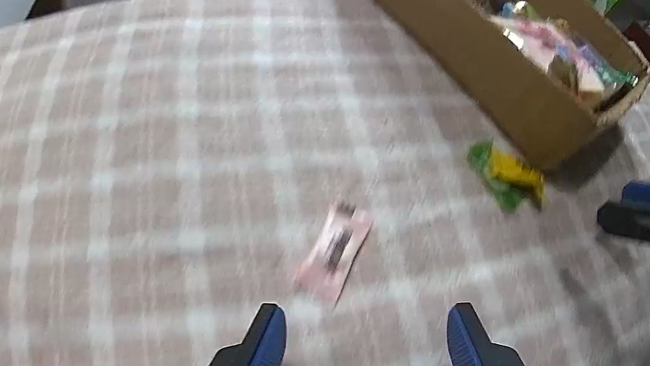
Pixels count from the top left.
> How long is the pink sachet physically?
4.9cm
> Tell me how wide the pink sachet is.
2.0cm
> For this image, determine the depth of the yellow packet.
23.2cm
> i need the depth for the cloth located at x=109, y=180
16.9cm
